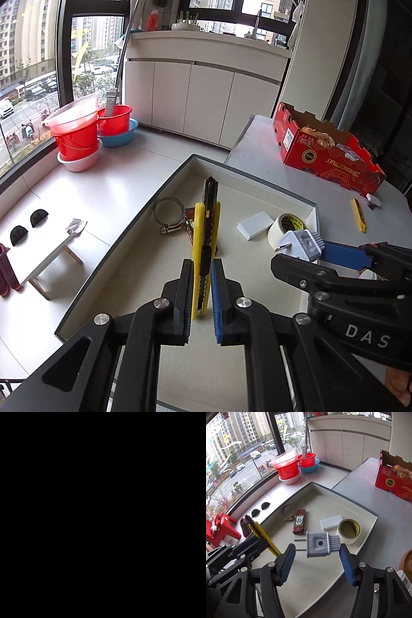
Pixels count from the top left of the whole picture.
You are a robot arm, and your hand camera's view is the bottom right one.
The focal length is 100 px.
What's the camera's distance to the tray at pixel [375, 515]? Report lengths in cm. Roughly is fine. Roughly 18 cm.
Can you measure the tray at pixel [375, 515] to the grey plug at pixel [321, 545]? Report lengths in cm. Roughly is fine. Looks like 15 cm.
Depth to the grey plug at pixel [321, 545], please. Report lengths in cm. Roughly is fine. 11 cm or so.
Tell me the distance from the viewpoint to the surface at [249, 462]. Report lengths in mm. 1034 mm or so.
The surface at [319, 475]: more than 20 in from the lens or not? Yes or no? yes
